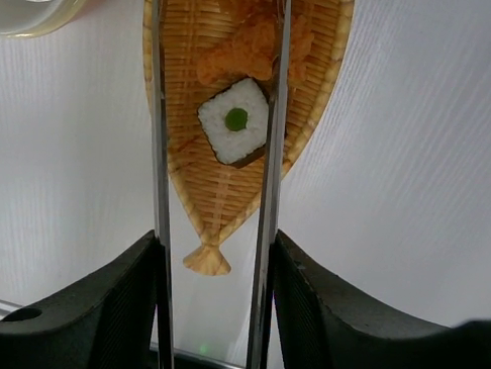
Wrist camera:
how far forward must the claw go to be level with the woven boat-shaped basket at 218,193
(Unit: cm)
approx. 7.6 centimetres

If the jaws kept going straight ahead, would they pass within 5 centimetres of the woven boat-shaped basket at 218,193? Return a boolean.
false

